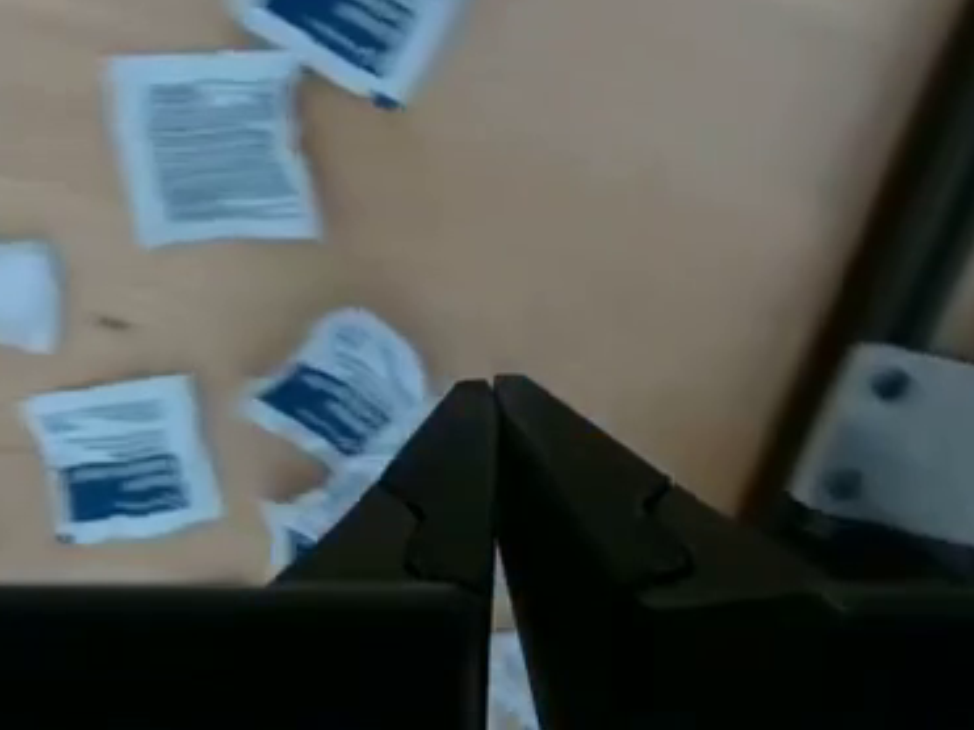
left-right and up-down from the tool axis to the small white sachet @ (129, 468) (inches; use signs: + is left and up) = [3.5, -3.3]
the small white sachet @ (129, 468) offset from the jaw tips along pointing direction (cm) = 11.3
